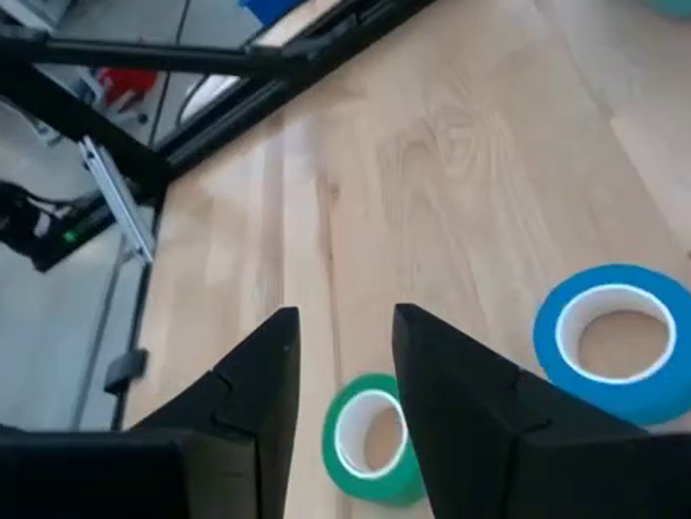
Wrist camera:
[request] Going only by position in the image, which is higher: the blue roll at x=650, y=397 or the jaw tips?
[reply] In the image, the jaw tips appear higher than the blue roll at x=650, y=397.
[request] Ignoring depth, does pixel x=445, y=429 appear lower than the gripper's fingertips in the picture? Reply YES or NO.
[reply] YES.
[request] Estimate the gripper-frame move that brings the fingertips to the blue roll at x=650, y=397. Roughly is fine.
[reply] The TCP reaches the blue roll at x=650, y=397 after a tool-frame translation of 12 centimeters to the right, 7 centimeters down and 6 centimeters forward.
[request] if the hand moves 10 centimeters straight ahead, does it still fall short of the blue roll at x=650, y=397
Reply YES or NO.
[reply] NO.
